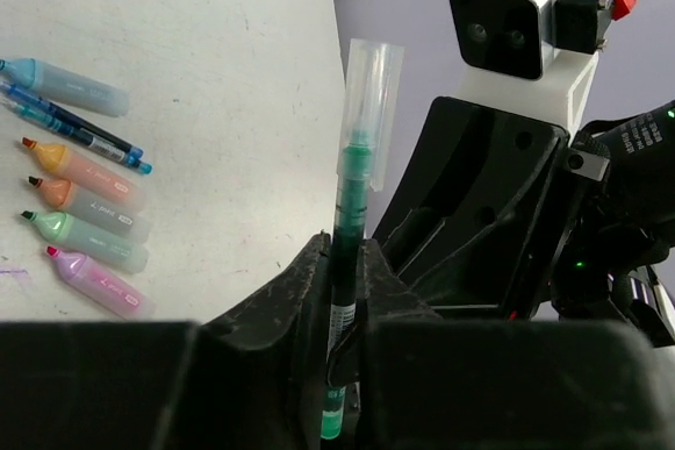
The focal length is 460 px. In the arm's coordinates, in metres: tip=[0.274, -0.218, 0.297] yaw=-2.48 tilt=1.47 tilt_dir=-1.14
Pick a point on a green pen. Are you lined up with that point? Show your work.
Green pen: at (347, 209)
Spot straight below the gripper: left of the image
Offset right in the image: about -0.018 m, after correcting for the viewing angle (in raw pixels, the point is right of the landing spot)
Offset up in the image: about 0.005 m
Image right, in the arm's axes = (cos(yaw), sin(yaw)) = (cos(-2.48), sin(-2.48)) = (-0.789, -0.614)
Image up, in the arm's axes = (-sin(yaw), cos(yaw)) = (0.614, -0.789)
Move = offset right * image right + offset up * image up = -0.018 * (-0.789, -0.614) + 0.005 * (0.614, -0.789) = (0.017, 0.007) m
Target = tip + move = (0.274, -0.218) + (0.017, 0.007) = (0.291, -0.211) m
Distance to move = sqrt(0.017^2 + 0.007^2) = 0.018 m
Lined up (within 0.02 m)? 0.018 < 0.02, so yes
